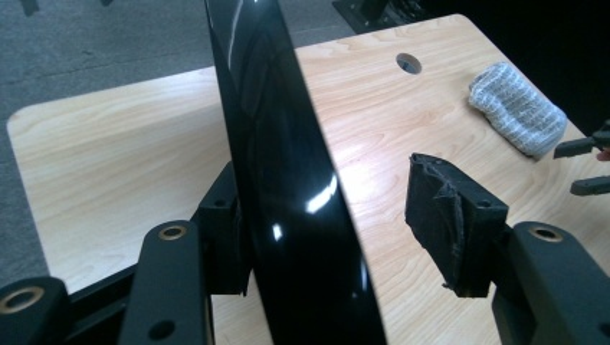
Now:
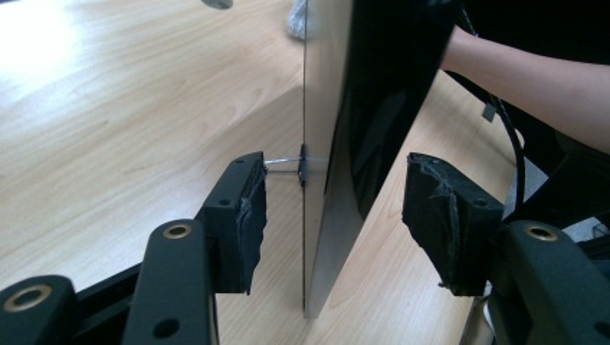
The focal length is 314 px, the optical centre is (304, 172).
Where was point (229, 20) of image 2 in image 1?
[418, 85]
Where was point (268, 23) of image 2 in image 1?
[449, 91]
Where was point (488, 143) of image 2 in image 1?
out of view
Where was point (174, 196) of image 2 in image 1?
[373, 233]
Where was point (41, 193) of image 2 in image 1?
hidden
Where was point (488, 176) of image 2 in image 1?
out of view
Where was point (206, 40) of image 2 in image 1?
[400, 101]
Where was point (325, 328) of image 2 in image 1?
out of view
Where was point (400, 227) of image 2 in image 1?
hidden
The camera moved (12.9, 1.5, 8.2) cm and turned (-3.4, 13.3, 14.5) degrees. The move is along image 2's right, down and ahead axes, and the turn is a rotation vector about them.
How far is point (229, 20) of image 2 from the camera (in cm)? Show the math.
In image 1: (418, 85)
Lens distortion: small
Corrected for the turn = (418, 85) rotated by (3.4, -13.3, -14.5) degrees = (316, 53)
Shift in x = 316 − 229 = 87 px
Pixels from centre = 316 − 304 = 12 px
Depth = (focal length × move right − pixels from centre × move ahead) / shift = (314 × 12.9 − 12 × 8.2) / 87 = (4050.6 − 98.4) / 87 = 3952.2 / 87 = 45.4 cm
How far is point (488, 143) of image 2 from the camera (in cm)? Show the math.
In image 1: out of view, so can't triangulate
Estimated depth ≈ 50.5 cm
